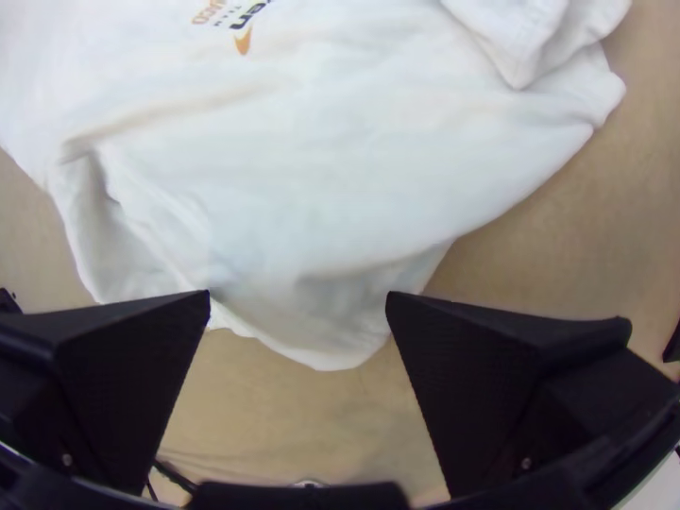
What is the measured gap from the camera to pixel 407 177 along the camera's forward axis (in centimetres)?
12.0

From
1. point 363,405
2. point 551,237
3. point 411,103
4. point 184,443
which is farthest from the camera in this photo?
point 184,443

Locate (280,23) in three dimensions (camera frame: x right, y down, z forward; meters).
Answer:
(-0.023, -0.097, 0.110)

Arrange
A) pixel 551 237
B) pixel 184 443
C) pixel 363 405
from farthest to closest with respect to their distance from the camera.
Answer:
pixel 184 443, pixel 363 405, pixel 551 237

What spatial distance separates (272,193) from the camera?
12.3 centimetres

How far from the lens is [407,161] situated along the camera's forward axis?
12.0cm

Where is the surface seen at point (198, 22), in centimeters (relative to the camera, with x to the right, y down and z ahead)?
(-6.4, -10.9, 11.3)

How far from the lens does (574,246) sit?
13.9 centimetres

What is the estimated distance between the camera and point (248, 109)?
12.0 cm

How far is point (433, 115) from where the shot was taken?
117 millimetres

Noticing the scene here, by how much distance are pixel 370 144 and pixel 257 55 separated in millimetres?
61

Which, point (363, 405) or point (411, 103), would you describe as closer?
point (411, 103)

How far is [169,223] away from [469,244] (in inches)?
5.28

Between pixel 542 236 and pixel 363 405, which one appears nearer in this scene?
pixel 542 236

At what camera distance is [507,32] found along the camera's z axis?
99 millimetres

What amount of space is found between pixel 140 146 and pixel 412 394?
19.3 cm

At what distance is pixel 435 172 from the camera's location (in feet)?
0.395

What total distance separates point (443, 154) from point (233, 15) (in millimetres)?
112

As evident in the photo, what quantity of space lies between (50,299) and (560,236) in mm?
338

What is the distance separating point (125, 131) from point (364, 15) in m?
0.125

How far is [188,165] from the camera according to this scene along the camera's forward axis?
4.91 inches

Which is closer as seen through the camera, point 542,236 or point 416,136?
point 416,136

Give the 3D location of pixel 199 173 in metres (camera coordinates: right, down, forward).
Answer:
(-0.059, -0.034, 0.125)
